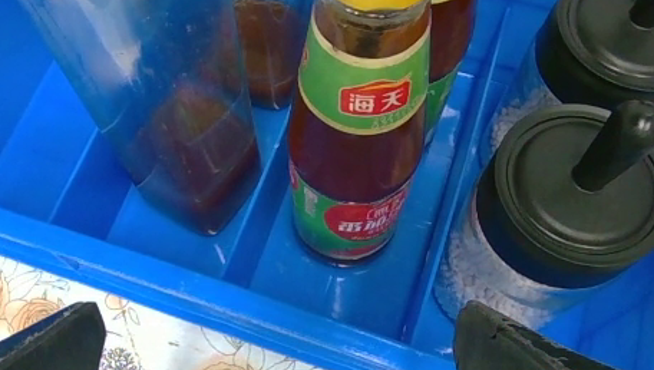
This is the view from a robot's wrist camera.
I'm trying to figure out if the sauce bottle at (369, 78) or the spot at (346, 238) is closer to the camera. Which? The sauce bottle at (369, 78) is closest.
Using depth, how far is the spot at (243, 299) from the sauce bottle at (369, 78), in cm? I'd say 9.5 centimeters.
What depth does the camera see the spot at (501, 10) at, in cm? Approximately 31.5 centimeters.
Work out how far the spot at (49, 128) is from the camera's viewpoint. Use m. 0.350 meters or so.
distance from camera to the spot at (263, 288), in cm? Approximately 30.9 centimeters.
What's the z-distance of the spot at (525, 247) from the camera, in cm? Approximately 21.2 centimeters.
